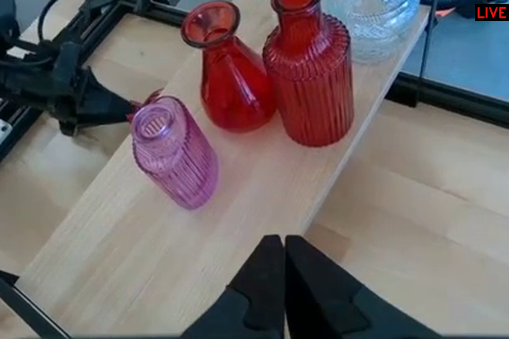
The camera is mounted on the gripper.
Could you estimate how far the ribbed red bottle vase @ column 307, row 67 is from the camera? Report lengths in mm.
249

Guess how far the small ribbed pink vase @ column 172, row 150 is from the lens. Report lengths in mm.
284

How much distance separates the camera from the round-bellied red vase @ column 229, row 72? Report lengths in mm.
295

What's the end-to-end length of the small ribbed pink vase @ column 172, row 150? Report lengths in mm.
90

